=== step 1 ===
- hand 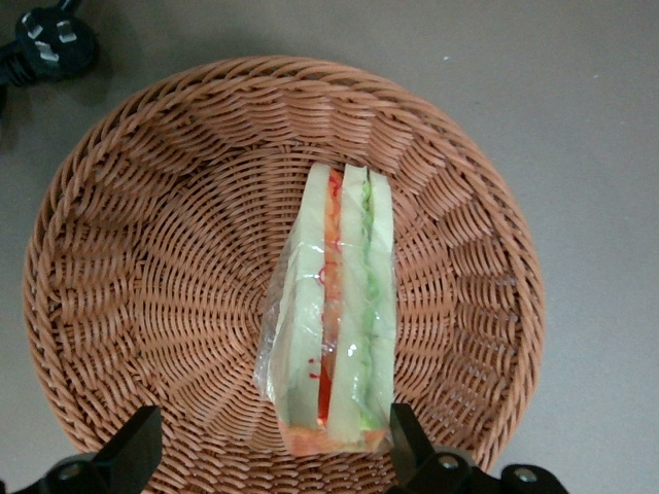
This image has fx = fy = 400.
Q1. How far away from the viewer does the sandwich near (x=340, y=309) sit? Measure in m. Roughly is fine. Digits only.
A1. 0.18

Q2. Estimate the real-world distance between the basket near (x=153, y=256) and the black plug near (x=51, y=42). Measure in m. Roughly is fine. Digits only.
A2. 0.13

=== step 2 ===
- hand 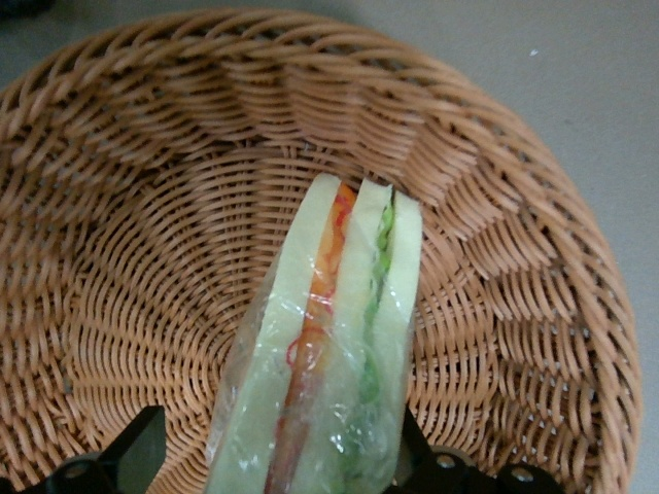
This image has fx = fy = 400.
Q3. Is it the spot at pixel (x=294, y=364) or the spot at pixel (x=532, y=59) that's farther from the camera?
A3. spot at pixel (x=532, y=59)

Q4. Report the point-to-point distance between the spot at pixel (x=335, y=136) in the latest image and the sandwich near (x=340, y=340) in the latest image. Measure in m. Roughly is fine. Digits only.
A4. 0.08

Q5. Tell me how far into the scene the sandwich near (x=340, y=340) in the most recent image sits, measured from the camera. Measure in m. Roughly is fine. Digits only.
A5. 0.12

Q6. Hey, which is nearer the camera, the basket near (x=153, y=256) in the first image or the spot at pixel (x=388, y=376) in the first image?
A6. spot at pixel (x=388, y=376) in the first image

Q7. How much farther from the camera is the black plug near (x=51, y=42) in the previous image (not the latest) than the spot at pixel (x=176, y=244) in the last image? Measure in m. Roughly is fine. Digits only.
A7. 0.04

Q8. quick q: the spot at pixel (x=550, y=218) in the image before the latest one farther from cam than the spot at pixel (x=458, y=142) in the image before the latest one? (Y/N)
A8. Y

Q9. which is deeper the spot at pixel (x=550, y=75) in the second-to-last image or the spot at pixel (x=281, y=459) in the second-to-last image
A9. spot at pixel (x=281, y=459) in the second-to-last image

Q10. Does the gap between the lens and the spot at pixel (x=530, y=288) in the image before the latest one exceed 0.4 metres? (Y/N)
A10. N

